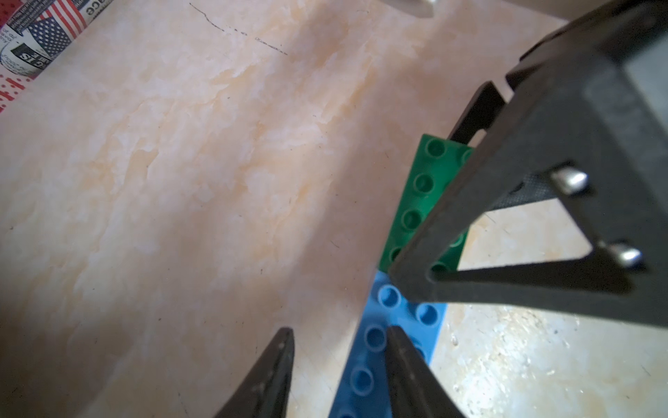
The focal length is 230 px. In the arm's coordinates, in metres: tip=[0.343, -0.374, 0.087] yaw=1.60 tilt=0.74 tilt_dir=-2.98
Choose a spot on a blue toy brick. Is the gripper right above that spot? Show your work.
Blue toy brick: pixel (363, 394)
Where the gripper would land: (350, 309)
Offset right in the picture ≈ 0.009 m
Offset up in the picture ≈ -0.018 m
Picture right, in the arm's axes = (cos(yaw), sin(yaw)) = (cos(1.60), sin(1.60)) = (-0.029, 1.000)
Picture up, in the arm's axes = (-sin(yaw), cos(yaw)) = (-1.000, -0.029)
Move = offset right × picture right + offset up × picture up = 0.009 × (-0.029, 1.000) + (-0.018) × (-1.000, -0.029) = (0.018, 0.010) m
New position = tip + move = (0.343, -0.374) + (0.018, 0.010) = (0.361, -0.364) m
Length of the move = √(0.018² + 0.010²) = 0.021 m
Lined up (within 0.02 m)? 0.021 ≥ 0.02, so no
